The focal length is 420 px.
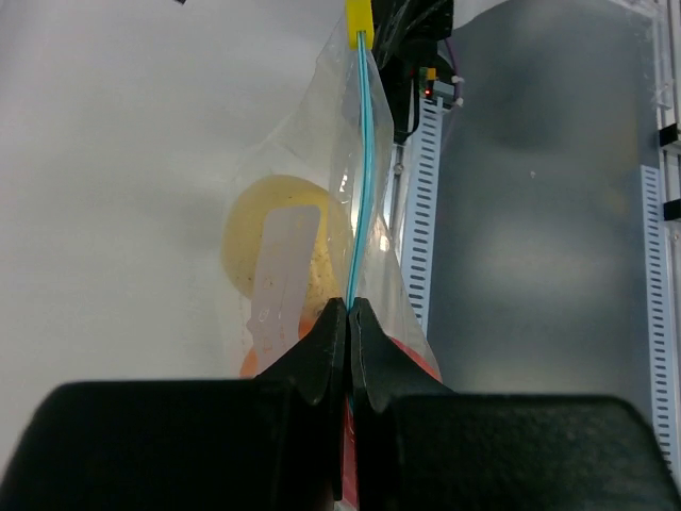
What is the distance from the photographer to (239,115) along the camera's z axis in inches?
17.79

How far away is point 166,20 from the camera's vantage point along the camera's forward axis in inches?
17.55

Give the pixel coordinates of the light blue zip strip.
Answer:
(368,160)

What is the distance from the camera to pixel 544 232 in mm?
544

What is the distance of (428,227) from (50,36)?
0.44m

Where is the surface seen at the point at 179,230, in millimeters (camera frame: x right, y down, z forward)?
(-166, -26, 412)

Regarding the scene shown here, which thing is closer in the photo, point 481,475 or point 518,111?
point 481,475

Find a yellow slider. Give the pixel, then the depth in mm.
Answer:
(361, 21), 120 mm

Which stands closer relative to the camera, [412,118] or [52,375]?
[52,375]

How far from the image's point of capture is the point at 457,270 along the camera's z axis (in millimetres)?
497

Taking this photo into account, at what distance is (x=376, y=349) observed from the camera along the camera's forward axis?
9.6 cm

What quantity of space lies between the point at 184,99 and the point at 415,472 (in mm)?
478

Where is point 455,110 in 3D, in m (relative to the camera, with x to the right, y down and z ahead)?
(0.144, -0.190, 0.540)

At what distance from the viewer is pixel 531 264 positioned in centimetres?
52.9

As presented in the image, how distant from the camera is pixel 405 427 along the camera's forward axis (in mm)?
33

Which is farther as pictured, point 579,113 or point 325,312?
point 579,113

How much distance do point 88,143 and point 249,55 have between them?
19.5cm

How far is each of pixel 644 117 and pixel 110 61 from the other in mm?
743

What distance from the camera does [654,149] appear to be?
2.085 ft
